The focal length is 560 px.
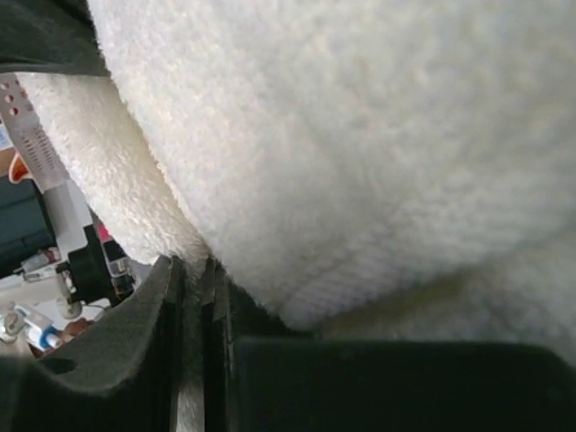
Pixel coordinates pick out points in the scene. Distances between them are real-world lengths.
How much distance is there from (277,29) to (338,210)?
0.085 ft

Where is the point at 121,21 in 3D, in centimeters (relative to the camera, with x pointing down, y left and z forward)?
(-3.7, 3.2, 10.4)

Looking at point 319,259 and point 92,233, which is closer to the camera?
point 319,259

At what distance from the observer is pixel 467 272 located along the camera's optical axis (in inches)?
2.68

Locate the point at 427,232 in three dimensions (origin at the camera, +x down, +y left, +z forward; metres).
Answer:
(0.002, -0.016, 0.067)

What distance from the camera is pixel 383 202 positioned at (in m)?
0.07

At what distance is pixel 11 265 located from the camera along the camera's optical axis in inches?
91.87

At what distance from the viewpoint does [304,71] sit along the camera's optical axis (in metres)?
0.07

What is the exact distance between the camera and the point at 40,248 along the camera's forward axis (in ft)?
7.67

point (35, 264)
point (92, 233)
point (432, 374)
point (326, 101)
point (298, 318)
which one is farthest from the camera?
point (35, 264)

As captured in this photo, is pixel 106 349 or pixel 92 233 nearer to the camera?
pixel 106 349

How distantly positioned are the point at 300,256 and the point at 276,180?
13 mm

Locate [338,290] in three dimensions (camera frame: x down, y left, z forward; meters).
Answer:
(0.011, -0.007, 0.086)

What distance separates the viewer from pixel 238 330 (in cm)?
8.8

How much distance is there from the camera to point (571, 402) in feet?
0.12

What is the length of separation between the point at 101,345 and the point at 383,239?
1.69 inches

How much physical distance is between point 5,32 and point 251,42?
0.08 metres

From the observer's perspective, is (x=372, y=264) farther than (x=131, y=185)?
No

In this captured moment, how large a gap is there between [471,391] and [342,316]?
5.5 cm

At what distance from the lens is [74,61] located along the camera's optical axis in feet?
0.42

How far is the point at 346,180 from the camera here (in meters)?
0.07

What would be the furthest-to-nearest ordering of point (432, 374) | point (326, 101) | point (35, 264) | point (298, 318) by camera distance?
point (35, 264) → point (298, 318) → point (326, 101) → point (432, 374)

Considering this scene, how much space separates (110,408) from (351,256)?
4.3 centimetres
